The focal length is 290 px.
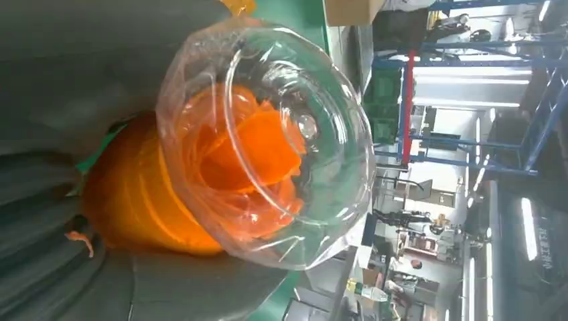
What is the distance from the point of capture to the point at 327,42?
820 mm
